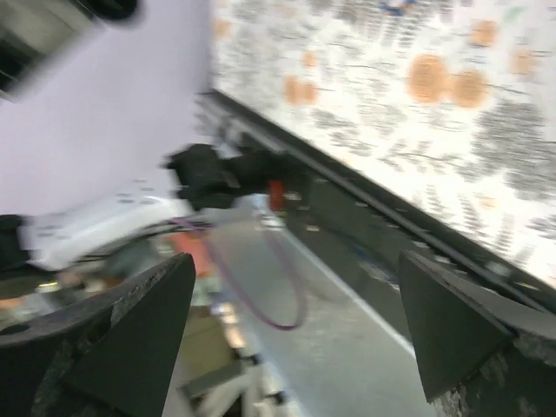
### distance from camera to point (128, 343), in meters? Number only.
0.10

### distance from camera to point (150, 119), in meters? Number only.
0.77

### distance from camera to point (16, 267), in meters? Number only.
0.46

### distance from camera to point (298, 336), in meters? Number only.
0.65

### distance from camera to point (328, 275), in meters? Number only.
0.52

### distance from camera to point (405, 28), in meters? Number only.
0.32

